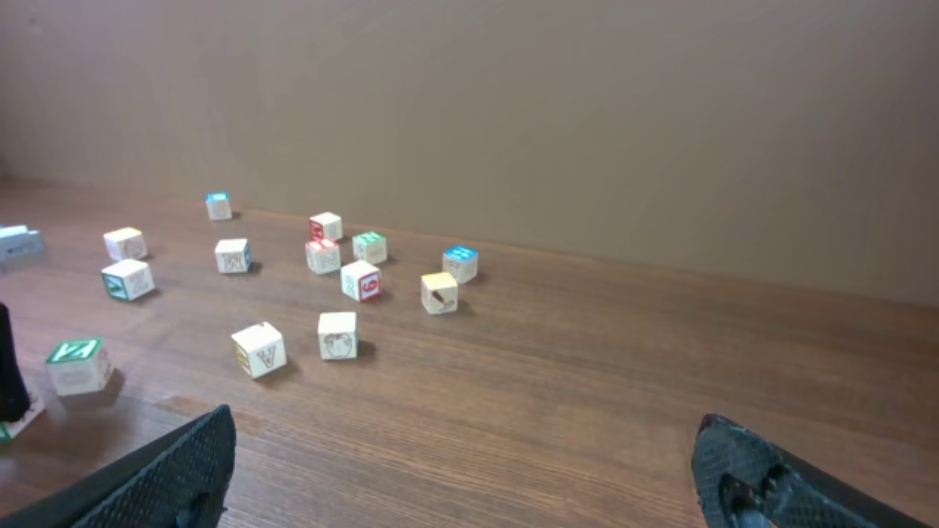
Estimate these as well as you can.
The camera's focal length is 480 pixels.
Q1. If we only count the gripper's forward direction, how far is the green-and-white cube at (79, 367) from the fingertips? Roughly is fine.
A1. Something like 21cm.

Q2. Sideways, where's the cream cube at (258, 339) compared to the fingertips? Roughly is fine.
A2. That's 17cm left.

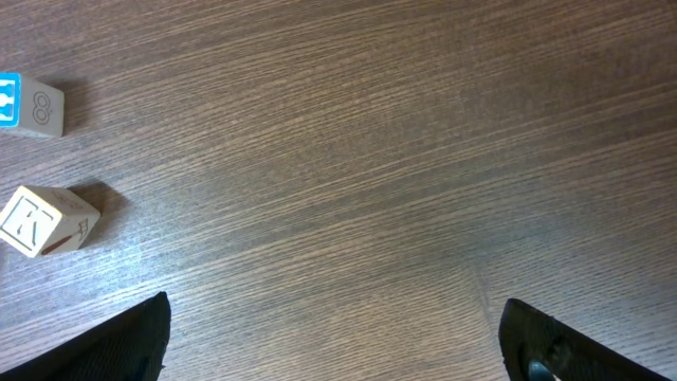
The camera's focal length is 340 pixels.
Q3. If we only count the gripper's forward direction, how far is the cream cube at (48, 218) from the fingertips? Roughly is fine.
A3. Something like 9cm.

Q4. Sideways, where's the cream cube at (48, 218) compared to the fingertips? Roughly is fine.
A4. That's 16cm left.

